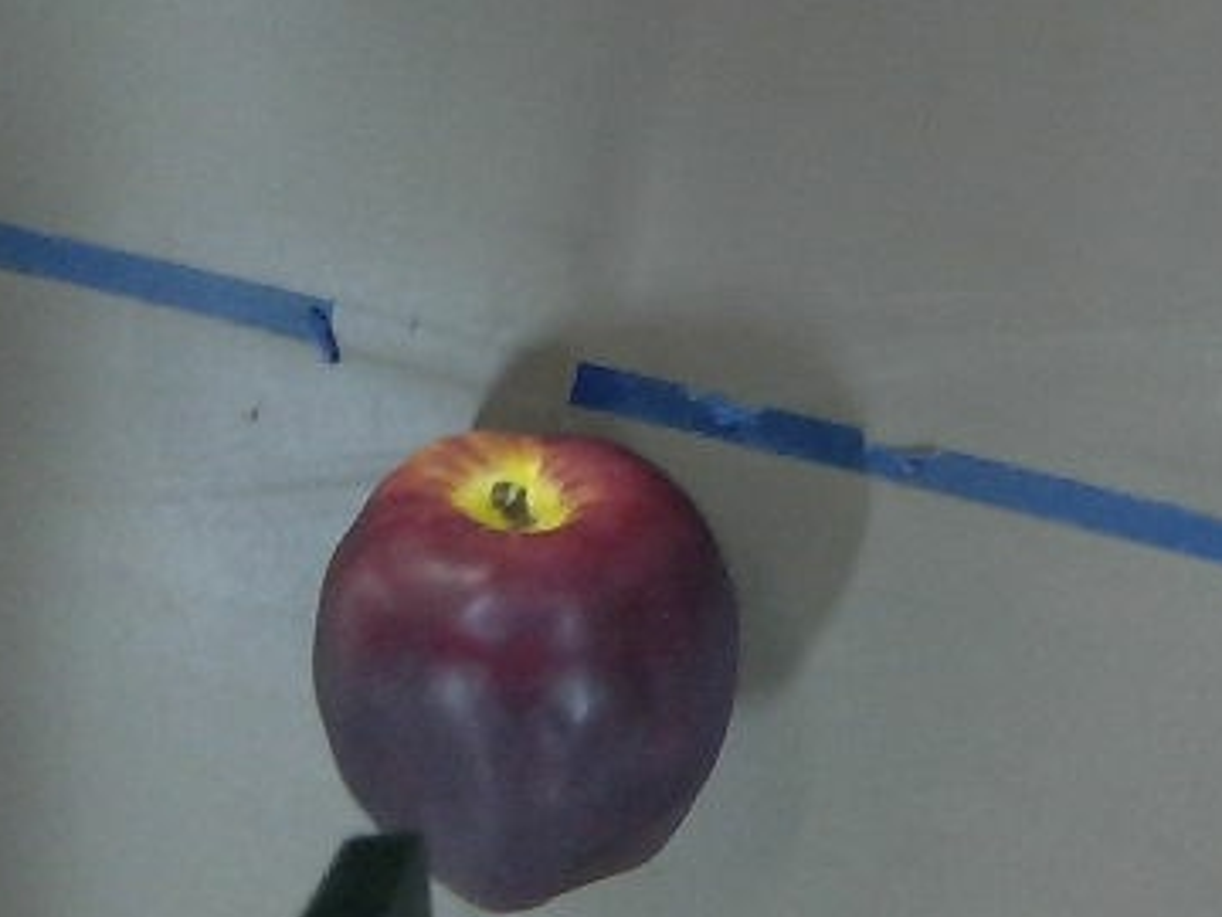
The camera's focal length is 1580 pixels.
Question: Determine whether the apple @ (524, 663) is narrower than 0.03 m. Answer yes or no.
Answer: No

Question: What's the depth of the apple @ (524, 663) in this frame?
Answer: Estimated at 0.266 m.

